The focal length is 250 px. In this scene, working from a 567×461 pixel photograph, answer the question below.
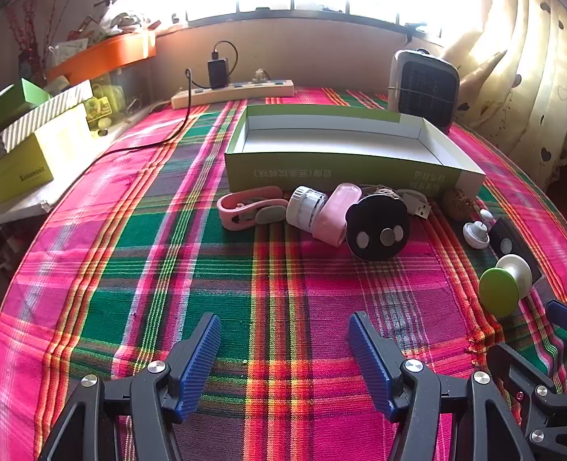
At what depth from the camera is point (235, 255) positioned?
15.4cm

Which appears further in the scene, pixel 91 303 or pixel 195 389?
pixel 91 303

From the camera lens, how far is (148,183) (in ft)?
0.73

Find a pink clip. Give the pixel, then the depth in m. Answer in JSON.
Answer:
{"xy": [244, 208], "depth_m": 0.159}

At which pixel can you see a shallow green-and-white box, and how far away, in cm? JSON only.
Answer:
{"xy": [349, 169], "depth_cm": 18.2}

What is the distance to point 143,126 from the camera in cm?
37.5

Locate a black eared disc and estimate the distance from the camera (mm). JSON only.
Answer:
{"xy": [377, 228], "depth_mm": 141}

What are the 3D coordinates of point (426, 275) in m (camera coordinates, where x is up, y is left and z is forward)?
(-0.027, -0.092, 0.139)

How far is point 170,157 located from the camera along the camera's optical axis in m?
0.26

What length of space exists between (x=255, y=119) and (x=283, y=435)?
311 millimetres

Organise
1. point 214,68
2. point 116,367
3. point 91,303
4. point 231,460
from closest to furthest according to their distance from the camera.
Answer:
point 231,460 → point 116,367 → point 91,303 → point 214,68

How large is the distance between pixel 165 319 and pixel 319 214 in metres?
0.11

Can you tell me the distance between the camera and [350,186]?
16.5 centimetres

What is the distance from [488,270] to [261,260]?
0.14 metres

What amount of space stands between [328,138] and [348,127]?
1.65 inches

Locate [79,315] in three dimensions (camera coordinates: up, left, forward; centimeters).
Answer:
(-5.3, 13.7, 11.6)

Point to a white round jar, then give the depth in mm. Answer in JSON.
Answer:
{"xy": [305, 208], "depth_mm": 150}

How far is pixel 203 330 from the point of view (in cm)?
9.3

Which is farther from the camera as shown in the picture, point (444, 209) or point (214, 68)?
point (214, 68)

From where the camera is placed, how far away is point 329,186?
193 millimetres

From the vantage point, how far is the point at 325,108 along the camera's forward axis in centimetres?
28.0

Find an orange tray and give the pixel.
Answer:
(103, 57)

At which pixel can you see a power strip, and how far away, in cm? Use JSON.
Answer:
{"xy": [232, 91], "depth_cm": 43.5}
